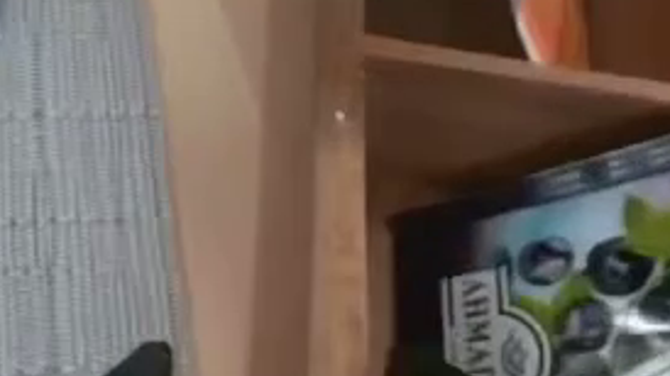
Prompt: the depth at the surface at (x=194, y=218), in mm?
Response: Around 158mm.

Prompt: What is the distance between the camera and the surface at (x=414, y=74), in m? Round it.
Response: Around 0.13m.

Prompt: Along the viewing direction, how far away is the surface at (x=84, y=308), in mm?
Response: I'd say 143mm.

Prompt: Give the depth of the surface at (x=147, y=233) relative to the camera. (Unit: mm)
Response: That's 154mm.

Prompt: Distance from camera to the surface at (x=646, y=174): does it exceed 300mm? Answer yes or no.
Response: No

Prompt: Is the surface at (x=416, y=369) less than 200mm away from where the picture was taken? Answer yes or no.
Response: Yes

